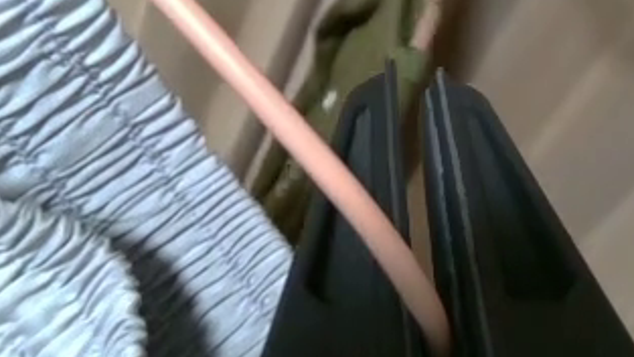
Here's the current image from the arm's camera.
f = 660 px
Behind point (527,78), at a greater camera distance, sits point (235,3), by 126mm.
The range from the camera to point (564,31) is 581mm.
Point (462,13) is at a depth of 627mm.
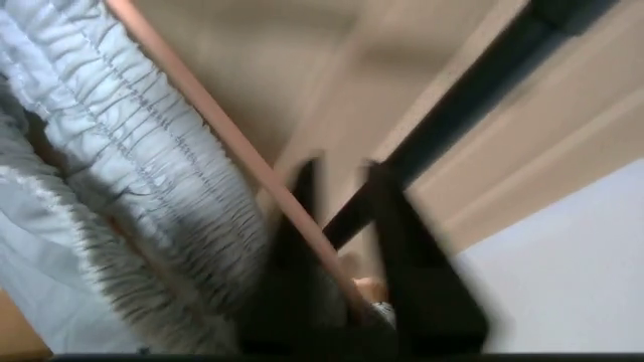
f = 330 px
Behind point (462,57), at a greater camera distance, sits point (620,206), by 241mm.
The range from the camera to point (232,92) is 438mm.
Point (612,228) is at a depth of 714mm.
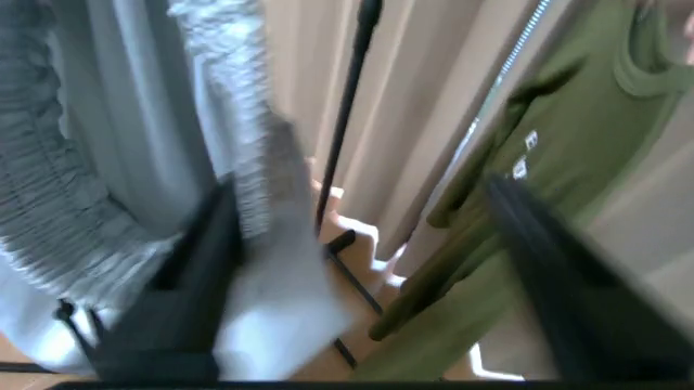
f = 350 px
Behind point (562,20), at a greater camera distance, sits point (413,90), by 200mm.
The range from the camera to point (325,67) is 942mm.
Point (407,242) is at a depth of 1065mm.
